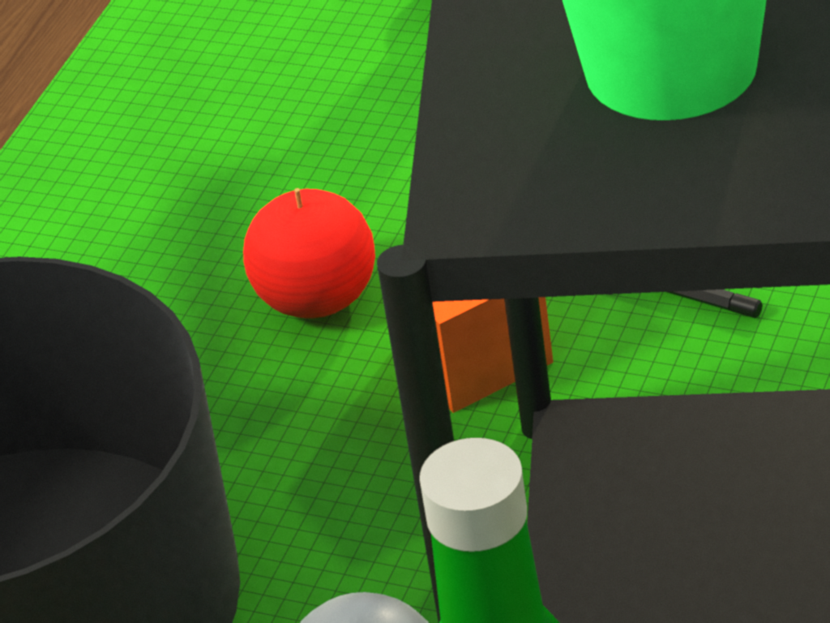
Question: How far into the scene is the surface at (x=47, y=45), counting from the camera?
Answer: 301.5 cm or so.

Question: How far into the scene is the surface at (x=177, y=549), counting from the camera?
Answer: 113.4 cm or so.

Question: How far into the scene is the surface at (x=473, y=353), counting from the camera?
Answer: 127.1 cm or so.

Question: How far into the scene is the surface at (x=442, y=451), counting from the camera?
Answer: 83.3 cm or so.

Question: How far into the scene is the surface at (x=787, y=310), counting from the camera?
Answer: 131.0 cm or so.

